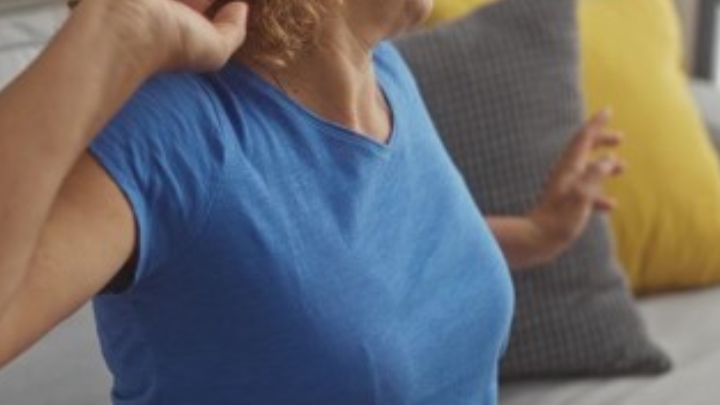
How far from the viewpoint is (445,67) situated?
5.94 ft

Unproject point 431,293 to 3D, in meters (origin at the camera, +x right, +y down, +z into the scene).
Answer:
(0.05, 0.07, 1.14)

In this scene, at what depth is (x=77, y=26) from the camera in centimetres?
86

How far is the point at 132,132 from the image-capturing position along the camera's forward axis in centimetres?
92

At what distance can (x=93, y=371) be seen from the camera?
154 centimetres

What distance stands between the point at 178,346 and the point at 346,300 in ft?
0.40

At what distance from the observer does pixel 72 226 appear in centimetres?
87

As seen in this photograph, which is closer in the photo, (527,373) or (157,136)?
(157,136)

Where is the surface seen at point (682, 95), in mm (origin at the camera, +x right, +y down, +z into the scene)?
(455, -151, 2113)

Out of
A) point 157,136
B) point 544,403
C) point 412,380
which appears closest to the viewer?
point 157,136

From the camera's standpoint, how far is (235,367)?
1.02 meters

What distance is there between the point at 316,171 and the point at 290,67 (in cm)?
9

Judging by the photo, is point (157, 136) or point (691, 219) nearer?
point (157, 136)

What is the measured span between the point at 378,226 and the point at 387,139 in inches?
4.1

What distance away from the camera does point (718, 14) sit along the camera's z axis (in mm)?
3410

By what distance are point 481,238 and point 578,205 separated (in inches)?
10.8

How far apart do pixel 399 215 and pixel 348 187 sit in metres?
0.07

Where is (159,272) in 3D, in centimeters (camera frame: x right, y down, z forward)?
(-13, 4, 96)

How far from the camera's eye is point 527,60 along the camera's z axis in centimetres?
184

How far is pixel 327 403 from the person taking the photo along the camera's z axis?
105cm

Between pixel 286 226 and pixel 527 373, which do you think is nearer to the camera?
pixel 286 226

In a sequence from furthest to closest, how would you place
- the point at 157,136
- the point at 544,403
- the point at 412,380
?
the point at 544,403 → the point at 412,380 → the point at 157,136

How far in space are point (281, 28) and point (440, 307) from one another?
10.1 inches
